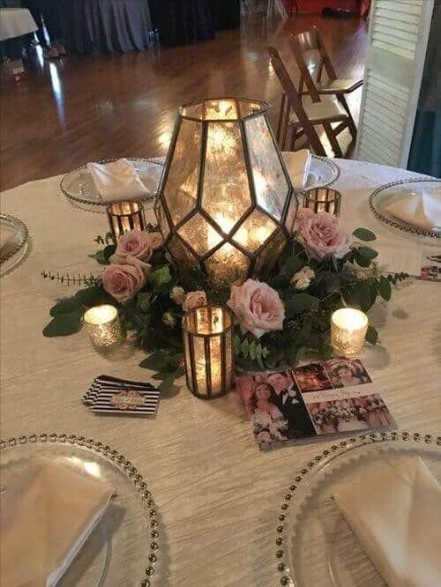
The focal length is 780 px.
<question>Please check if the gold votive holder at pixel (208, 351)'s width goes beyond 5.2 in.
A. No
B. Yes</question>
<answer>A. No</answer>
<question>The gold votive holder at pixel (208, 351) and the black and white striped card at pixel (121, 397): which is the larger item?
A. the black and white striped card
B. the gold votive holder</question>
<answer>B. the gold votive holder</answer>
<question>Can you estimate how long the printed photo card at pixel (311, 401) is?
A. 4 in
B. 7 in
C. 1 in
D. 2 in</question>
<answer>B. 7 in</answer>
<question>Estimate the true distance between the printed photo card at pixel (311, 401) and the gold votive holder at pixel (208, 351).
A. 6 in
B. 11 in
C. 21 in</question>
<answer>A. 6 in</answer>
